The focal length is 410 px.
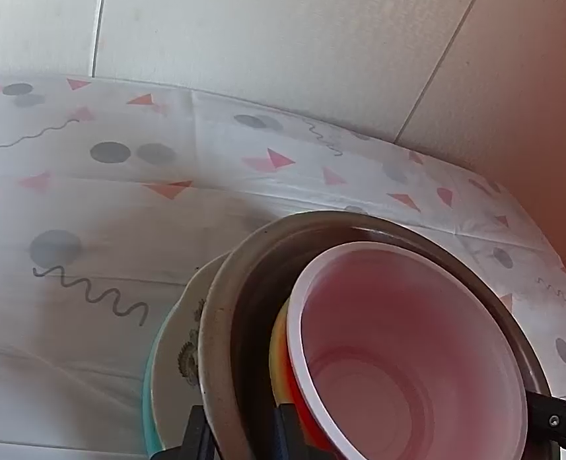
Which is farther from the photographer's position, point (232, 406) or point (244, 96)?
point (244, 96)

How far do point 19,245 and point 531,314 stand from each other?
1.380 feet

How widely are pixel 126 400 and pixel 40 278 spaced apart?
0.274 feet

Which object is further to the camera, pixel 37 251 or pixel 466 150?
pixel 466 150

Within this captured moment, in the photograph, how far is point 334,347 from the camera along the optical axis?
0.591ft

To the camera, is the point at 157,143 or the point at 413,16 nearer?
the point at 157,143

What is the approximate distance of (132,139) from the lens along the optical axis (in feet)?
0.992

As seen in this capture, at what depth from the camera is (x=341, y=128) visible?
1.513 feet

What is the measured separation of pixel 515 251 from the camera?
407mm

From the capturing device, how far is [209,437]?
0.307 ft

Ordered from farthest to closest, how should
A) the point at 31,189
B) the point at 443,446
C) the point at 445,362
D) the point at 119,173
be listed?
the point at 119,173
the point at 31,189
the point at 445,362
the point at 443,446

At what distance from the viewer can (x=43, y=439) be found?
0.130m

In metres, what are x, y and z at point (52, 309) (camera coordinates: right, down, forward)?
(-0.114, 0.036, 0.175)

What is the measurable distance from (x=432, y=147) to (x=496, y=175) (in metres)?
0.166

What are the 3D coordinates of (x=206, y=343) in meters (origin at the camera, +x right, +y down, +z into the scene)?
(-0.024, 0.035, 0.122)

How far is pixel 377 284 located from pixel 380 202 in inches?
7.78

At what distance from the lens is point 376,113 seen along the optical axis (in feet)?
1.665

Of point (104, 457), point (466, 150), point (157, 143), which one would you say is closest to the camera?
point (104, 457)

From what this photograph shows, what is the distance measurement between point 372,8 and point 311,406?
430 millimetres

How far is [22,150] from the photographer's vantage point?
254 millimetres

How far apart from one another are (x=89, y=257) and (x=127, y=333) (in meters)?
0.054

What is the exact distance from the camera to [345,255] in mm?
161

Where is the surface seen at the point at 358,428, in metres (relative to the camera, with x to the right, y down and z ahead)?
(0.036, 0.088, 0.165)
